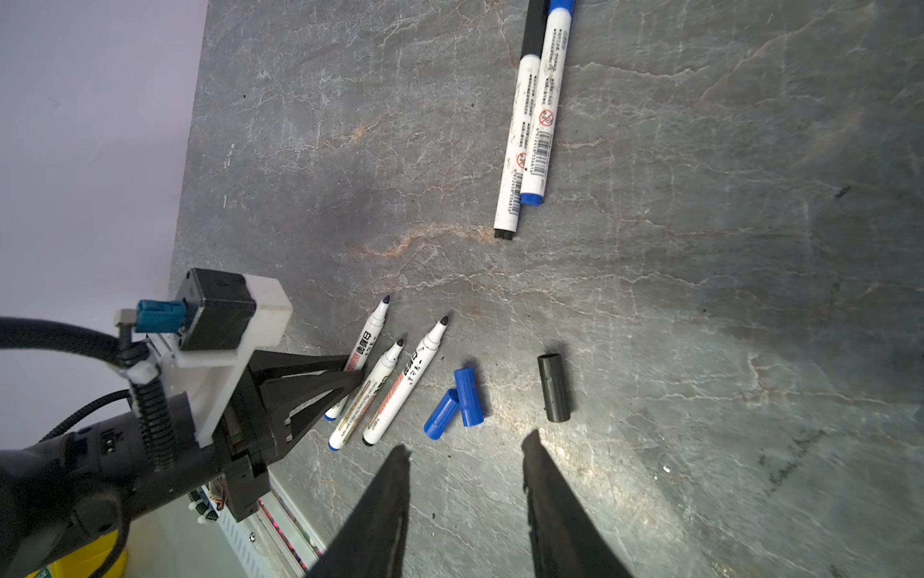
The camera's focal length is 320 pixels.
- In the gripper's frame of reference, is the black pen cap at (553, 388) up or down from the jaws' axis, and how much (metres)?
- down by 0.046 m
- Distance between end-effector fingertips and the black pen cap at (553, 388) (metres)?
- 0.101 m
